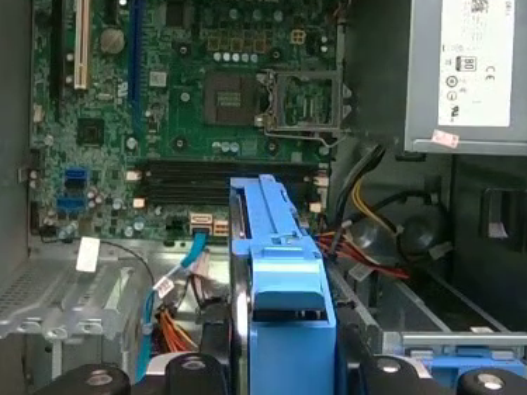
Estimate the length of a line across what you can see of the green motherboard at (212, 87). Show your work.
True size: about 24.4 cm
Opposite edges: (32, 85), (340, 89)
Size in the image = sqrt((340 - 32)^2 + (89 - 85)^2) = 308 px
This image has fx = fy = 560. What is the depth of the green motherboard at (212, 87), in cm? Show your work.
Distance from the camera = focal length * true size / size in the image = 560 * 24.4 / 308 = 44.4 cm
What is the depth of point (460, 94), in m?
0.32
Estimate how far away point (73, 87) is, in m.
0.44
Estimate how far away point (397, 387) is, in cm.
10.0
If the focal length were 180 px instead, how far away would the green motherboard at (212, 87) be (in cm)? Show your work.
Distance from the camera = focal length * true size / size in the image = 180 * 24.4 / 308 = 14.3 cm
